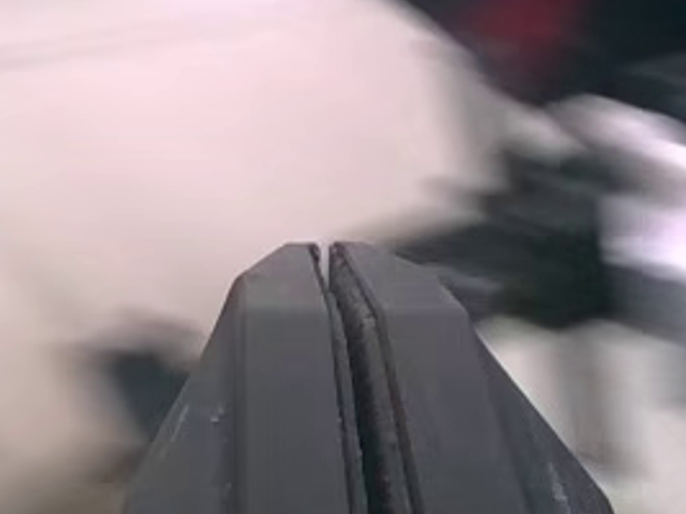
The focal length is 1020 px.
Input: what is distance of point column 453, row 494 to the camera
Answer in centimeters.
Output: About 6.6 centimeters.
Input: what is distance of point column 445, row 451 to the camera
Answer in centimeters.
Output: About 6.8 centimeters.
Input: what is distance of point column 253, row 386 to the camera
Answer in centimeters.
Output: About 7.1 centimeters.
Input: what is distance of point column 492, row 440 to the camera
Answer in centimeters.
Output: About 7.0 centimeters.
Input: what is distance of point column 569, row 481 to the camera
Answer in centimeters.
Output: About 7.1 centimeters.
